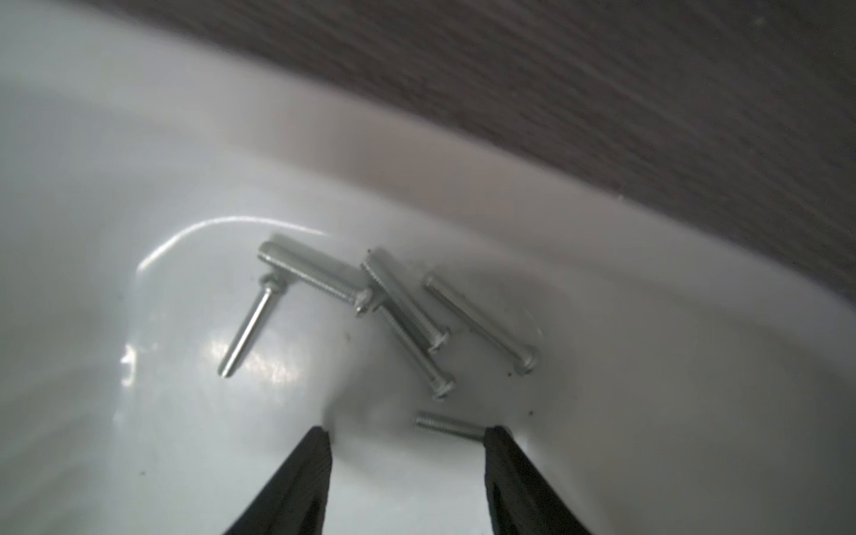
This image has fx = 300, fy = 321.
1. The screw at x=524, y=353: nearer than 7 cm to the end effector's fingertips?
yes
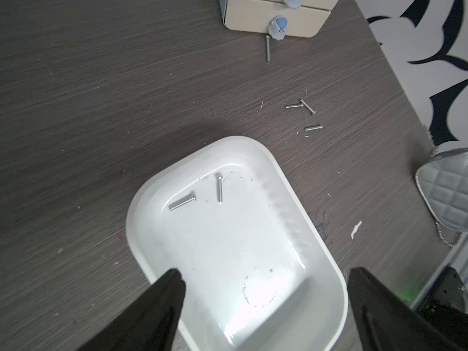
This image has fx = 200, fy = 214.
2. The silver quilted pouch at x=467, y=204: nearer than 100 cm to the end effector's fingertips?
yes
